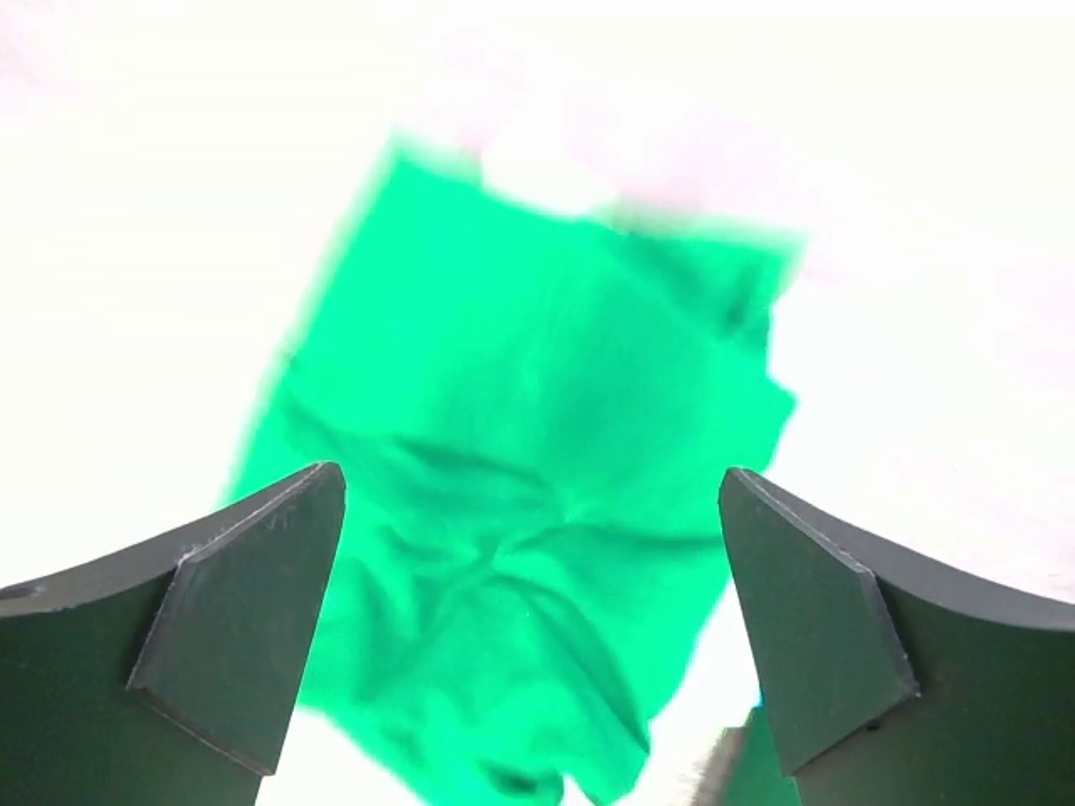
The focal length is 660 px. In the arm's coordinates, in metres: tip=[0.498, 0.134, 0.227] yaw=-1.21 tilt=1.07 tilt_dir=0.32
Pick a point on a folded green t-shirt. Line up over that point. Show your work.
Folded green t-shirt: at (538, 554)
Where the gripper would land: (511, 503)
Error right in the picture ≈ 0.012 m
Error up in the picture ≈ -0.020 m
Picture right, in the arm's axes = (cos(yaw), sin(yaw)) = (cos(-1.21), sin(-1.21)) = (0.353, -0.936)
Picture up, in the arm's axes = (-sin(yaw), cos(yaw)) = (0.936, 0.353)
Move = error right · picture right + error up · picture up = 0.012 · (0.353, -0.936) + (-0.020) · (0.936, 0.353) = (-0.014, -0.018) m
New position = tip + move = (0.498, 0.134) + (-0.014, -0.018) = (0.484, 0.116) m
Distance to move = √((-0.014)² + (-0.018)²) = 0.023 m
Lined up before the move (within 0.02 m)? 0.023 ≥ 0.02, so no
